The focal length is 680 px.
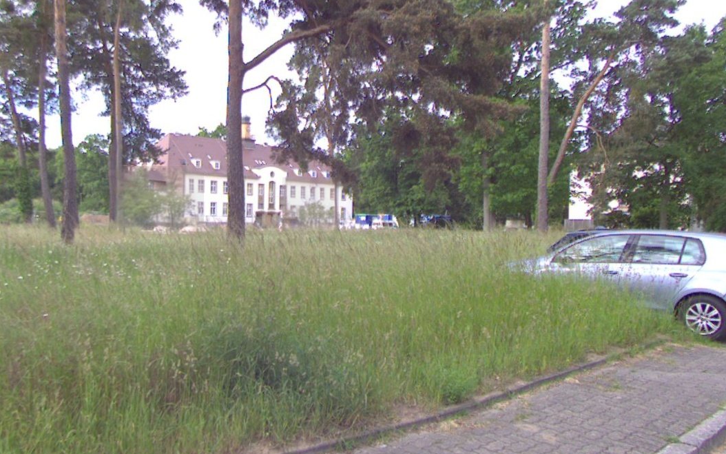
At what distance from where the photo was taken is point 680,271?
10.1 metres

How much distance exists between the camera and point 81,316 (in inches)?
187

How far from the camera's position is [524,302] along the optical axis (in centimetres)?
752

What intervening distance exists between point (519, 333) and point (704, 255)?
4.97m

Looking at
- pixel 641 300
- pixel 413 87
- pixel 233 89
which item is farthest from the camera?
pixel 233 89

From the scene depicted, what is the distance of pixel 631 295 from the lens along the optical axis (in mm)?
9543

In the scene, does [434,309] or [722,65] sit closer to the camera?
[434,309]

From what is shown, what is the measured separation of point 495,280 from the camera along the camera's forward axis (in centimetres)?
701

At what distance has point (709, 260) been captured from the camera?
10.3 m

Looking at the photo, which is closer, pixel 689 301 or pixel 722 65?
pixel 689 301

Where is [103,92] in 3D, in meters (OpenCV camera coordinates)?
(-18.31, -9.18, 46.17)

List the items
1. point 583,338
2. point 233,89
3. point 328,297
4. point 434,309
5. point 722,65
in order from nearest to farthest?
point 328,297 → point 434,309 → point 583,338 → point 233,89 → point 722,65

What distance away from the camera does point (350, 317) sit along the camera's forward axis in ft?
19.4

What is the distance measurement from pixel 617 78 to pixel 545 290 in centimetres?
5628

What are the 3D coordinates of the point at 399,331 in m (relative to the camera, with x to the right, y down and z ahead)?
(0.31, 0.92, 6.43)

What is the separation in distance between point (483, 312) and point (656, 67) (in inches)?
2128

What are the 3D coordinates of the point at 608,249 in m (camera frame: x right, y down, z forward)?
(3.36, 0.30, 10.23)

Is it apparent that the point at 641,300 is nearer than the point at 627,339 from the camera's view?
No

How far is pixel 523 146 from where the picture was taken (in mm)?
62379

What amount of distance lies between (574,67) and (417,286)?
59.9 metres

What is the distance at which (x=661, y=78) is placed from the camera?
54785 millimetres

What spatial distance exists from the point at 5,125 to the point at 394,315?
182 ft

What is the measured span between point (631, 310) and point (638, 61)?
5298cm
